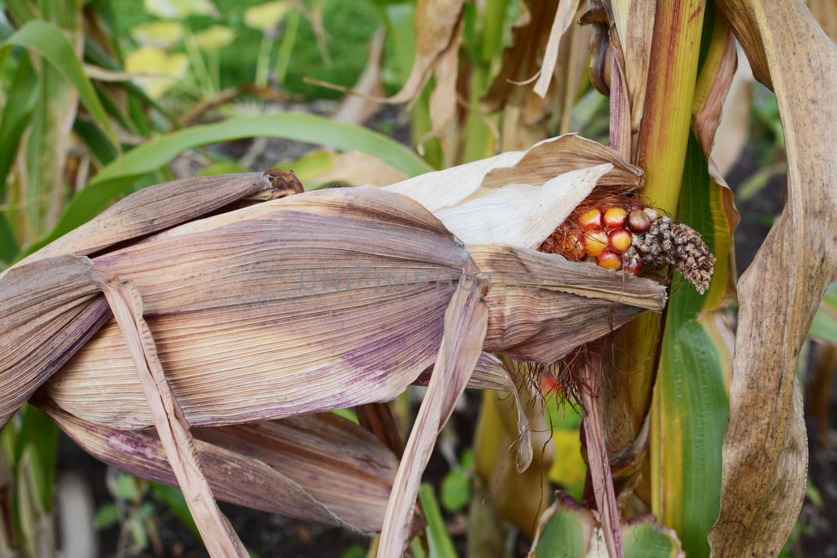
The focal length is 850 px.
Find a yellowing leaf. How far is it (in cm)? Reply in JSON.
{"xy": [156, 69], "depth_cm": 73.5}
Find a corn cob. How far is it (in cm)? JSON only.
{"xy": [634, 241], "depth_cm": 25.6}
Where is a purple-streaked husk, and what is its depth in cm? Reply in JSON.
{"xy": [266, 464], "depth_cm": 27.0}
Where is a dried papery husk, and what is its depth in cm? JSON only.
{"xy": [318, 336], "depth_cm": 24.7}
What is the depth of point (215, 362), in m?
0.249
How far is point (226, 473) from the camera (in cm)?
26.9
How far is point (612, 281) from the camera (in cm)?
25.1
